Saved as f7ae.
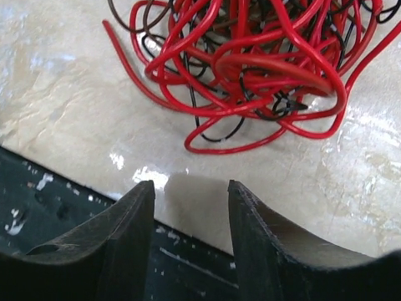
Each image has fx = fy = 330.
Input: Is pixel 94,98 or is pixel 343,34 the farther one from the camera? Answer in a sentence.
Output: As for pixel 94,98 and pixel 343,34, the farther away is pixel 94,98.
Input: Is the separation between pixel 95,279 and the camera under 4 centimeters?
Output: no
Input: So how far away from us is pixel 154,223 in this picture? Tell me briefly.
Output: The distance between the lens and pixel 154,223 is 16.7 centimeters.
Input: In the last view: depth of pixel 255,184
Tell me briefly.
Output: Pixel 255,184 lies at roughly 15.9 centimeters from the camera.
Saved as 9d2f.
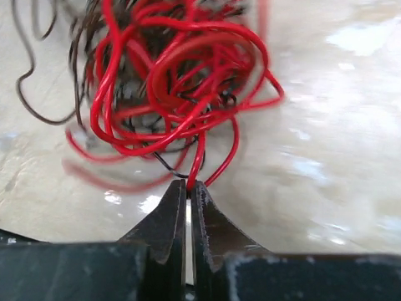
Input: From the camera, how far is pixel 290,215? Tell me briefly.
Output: The z-distance from the camera to pixel 290,215 is 16.7 centimeters.
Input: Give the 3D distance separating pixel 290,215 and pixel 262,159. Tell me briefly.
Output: The straight-line distance between pixel 290,215 and pixel 262,159 is 3.1 centimeters.
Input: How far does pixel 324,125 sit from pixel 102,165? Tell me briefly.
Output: As the crow flies, pixel 102,165 to pixel 324,125 is 12.5 centimeters.
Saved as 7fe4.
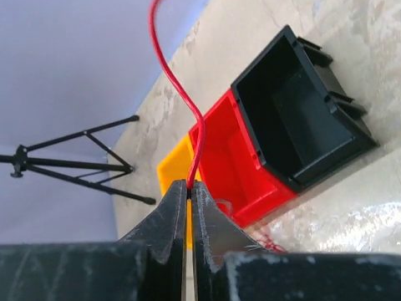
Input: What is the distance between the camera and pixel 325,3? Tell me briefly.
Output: Measured from the camera, pixel 325,3 is 46.7 centimeters away.
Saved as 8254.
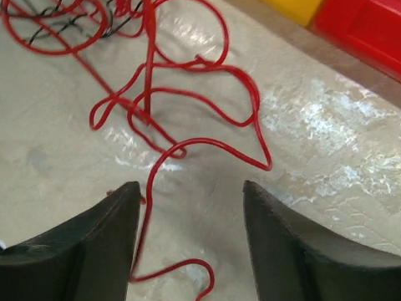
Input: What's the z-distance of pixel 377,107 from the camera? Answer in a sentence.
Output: Relative to the camera, pixel 377,107 sits at a depth of 18.2 centimeters.
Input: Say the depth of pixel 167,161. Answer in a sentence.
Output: The estimated depth of pixel 167,161 from the camera is 20.6 centimeters.
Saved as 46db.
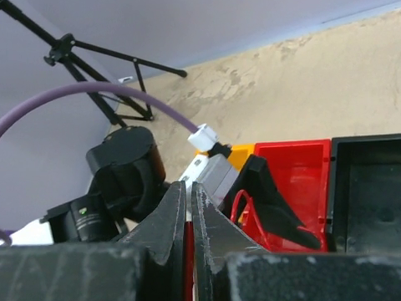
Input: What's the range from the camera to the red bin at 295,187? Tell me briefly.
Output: The red bin at 295,187 sits 55.6 centimeters from the camera.
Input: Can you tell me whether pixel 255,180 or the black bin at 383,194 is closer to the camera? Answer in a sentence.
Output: Depth-wise, of pixel 255,180 and the black bin at 383,194, the nearer is pixel 255,180.
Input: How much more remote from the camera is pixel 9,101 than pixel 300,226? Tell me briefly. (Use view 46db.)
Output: Depth-wise, pixel 9,101 exceeds pixel 300,226 by 43.0 centimeters.
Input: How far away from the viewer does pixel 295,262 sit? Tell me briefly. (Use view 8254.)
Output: Pixel 295,262 sits 7.7 centimeters from the camera.
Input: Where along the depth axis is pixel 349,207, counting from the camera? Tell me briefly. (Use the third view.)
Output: The z-distance from the camera to pixel 349,207 is 40.6 centimeters.
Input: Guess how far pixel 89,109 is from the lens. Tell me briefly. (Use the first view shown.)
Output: Pixel 89,109 sits 17.6 centimeters from the camera.
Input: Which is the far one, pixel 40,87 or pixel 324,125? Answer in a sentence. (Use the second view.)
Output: Depth comparison of pixel 40,87 and pixel 324,125: the farther is pixel 40,87.
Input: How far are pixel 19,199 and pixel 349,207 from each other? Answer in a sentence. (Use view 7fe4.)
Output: The real-world distance between pixel 19,199 and pixel 349,207 is approximately 86.7 centimeters.
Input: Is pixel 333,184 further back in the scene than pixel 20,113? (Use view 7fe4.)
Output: no
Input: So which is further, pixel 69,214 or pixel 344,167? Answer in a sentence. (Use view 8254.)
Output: In terms of distance to the camera, between pixel 69,214 and pixel 344,167 the larger belongs to pixel 69,214.
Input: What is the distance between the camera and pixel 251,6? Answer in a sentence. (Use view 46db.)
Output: From where the picture was taken, pixel 251,6 is about 70.8 centimeters away.
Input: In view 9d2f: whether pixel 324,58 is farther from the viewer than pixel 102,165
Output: no
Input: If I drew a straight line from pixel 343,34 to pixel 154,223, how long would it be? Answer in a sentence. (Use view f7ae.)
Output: A straight line from pixel 343,34 to pixel 154,223 would be 12.8 centimeters long.
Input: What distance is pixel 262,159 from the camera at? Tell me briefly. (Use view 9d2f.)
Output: The image puts pixel 262,159 at a depth of 17.1 centimeters.
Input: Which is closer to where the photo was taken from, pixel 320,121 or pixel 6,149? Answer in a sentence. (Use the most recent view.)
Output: Of pixel 320,121 and pixel 6,149, the camera is closer to pixel 320,121.
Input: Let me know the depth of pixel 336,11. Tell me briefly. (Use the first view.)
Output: Along the camera's viewing axis, pixel 336,11 is 13.2 centimeters out.
